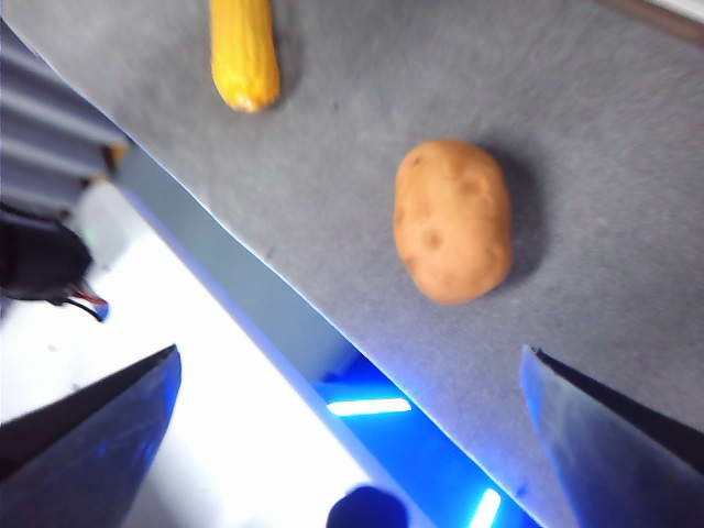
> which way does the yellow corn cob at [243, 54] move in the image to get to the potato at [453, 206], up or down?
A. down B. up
A
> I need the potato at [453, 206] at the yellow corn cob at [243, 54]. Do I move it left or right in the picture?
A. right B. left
B
